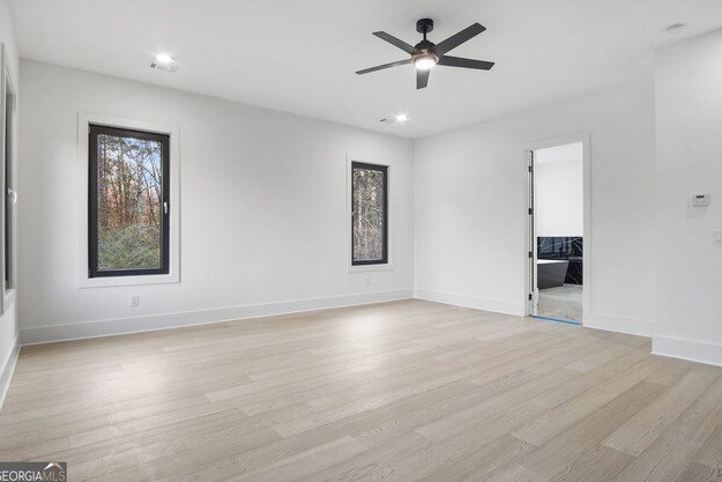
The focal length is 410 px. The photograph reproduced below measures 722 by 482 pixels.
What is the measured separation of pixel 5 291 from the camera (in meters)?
3.03

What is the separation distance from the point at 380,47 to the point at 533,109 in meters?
2.69

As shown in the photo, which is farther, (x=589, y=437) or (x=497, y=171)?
(x=497, y=171)

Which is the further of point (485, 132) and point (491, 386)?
point (485, 132)

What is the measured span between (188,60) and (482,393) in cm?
396

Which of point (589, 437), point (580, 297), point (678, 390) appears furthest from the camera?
point (580, 297)

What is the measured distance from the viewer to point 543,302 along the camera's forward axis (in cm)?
672

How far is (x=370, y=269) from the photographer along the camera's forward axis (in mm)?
6501

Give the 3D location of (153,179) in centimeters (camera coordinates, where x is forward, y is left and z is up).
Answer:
(470, 241, 71)

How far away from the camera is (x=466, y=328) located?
4.74 metres

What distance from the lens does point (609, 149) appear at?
4601 millimetres

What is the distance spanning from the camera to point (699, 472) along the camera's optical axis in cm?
187

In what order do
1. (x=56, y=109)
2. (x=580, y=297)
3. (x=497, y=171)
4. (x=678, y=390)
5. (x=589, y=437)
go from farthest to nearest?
(x=580, y=297) > (x=497, y=171) > (x=56, y=109) > (x=678, y=390) > (x=589, y=437)

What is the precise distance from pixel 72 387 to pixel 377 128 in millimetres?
5084

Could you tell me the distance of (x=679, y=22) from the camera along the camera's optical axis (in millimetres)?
3216

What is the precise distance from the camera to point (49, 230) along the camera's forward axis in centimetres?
403

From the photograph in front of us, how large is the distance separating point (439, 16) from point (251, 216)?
130 inches

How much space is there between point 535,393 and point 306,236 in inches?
149

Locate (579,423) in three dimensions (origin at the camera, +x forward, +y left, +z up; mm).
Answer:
(2335, -1261, -1053)

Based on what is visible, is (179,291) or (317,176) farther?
(317,176)

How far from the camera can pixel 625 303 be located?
14.7ft

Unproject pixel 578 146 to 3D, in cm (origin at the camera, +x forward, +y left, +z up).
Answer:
(790, -425, 185)

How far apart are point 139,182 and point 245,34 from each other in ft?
7.29
